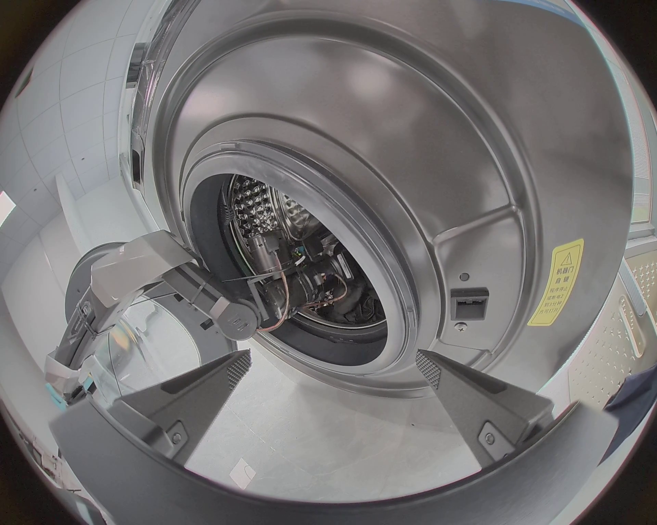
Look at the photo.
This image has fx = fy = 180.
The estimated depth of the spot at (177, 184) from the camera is 17 cm.
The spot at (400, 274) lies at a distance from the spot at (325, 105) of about 9 cm.
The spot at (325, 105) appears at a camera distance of 6 cm.
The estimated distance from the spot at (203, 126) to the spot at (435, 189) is 16 cm.
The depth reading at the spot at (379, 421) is 34 cm.
